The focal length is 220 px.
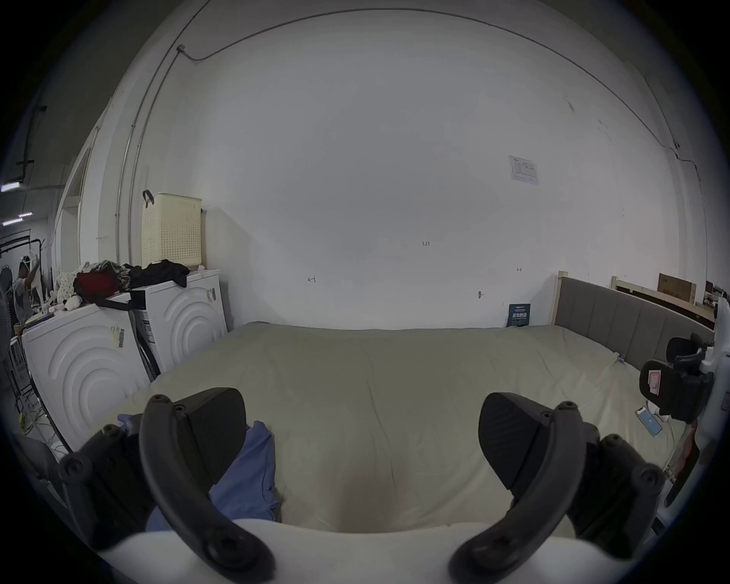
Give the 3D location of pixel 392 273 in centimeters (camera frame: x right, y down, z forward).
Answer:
(14.7, -10.4, 117.6)

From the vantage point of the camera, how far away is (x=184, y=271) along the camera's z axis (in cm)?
87.4

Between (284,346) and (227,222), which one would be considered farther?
(227,222)

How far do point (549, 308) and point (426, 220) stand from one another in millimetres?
1049

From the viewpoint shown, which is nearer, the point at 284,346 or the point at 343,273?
the point at 284,346

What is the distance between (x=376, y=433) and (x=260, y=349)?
0.670 metres

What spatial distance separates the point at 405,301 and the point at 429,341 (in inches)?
11.75

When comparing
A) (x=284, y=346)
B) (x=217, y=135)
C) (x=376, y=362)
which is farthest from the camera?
(x=217, y=135)

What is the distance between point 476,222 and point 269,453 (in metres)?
1.340

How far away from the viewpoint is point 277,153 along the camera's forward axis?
1.083 m

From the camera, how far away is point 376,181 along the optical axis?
1.083 metres

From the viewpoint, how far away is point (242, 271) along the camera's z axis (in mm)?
1260

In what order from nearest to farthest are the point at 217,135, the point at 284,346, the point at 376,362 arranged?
the point at 376,362, the point at 284,346, the point at 217,135

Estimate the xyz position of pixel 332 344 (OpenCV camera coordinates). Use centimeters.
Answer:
(-15.0, 23.9, 96.9)

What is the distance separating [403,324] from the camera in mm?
1224

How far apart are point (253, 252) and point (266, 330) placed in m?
0.503

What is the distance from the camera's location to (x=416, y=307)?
1.199 metres

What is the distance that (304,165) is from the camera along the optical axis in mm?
1092

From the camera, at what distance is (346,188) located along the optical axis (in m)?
1.105

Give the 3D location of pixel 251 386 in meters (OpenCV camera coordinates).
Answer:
(-0.382, 0.314, 0.613)

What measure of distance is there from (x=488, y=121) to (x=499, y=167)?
0.335 metres

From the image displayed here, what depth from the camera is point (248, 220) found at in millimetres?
1188

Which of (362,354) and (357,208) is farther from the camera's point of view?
(357,208)
